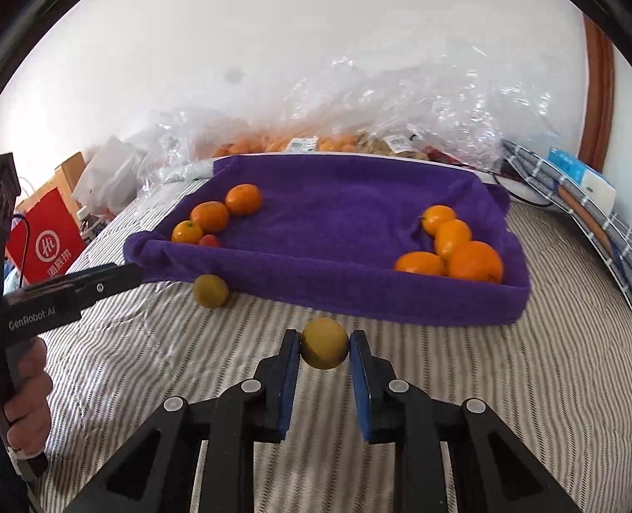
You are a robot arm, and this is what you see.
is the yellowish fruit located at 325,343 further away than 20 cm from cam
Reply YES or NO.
NO
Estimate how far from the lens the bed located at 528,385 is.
10.9 cm
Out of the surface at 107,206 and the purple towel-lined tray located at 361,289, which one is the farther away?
the surface at 107,206
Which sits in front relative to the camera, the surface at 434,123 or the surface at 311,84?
the surface at 434,123
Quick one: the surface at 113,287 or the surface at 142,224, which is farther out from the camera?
the surface at 142,224
